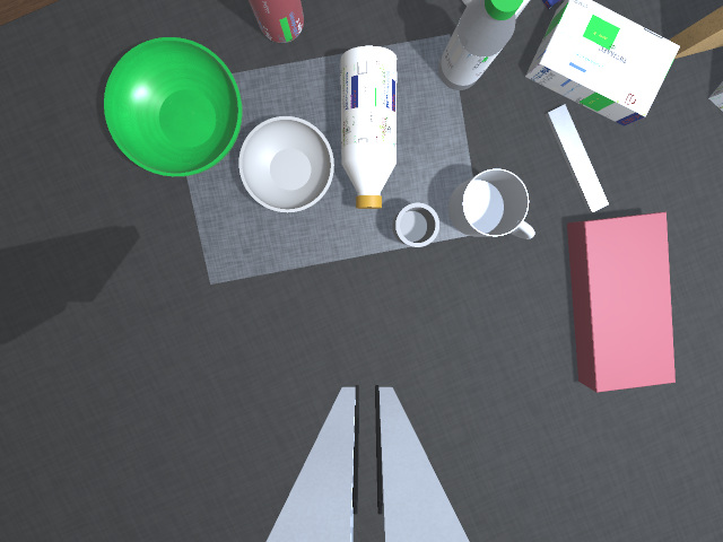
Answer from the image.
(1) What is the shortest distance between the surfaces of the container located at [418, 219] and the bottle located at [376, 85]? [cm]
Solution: 1.9 cm.
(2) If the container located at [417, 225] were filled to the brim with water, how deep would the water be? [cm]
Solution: 4.2 cm.
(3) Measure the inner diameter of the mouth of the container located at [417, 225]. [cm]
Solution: 4.0 cm.
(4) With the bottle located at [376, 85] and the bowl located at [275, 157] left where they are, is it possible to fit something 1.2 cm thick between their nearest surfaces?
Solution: No.
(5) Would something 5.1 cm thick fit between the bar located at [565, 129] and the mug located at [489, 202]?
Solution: Yes.
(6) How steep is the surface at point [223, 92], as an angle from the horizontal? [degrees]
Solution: 37°.
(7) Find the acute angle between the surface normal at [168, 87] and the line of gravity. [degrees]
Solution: 27°.
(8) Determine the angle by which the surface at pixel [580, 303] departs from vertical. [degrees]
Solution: 0°.
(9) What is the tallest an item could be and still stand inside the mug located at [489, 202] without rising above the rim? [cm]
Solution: 6.4 cm.
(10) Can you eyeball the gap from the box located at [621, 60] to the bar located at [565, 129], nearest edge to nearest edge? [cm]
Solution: 1.1 cm.
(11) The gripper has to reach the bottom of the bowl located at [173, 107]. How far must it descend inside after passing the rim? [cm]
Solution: 3.8 cm.
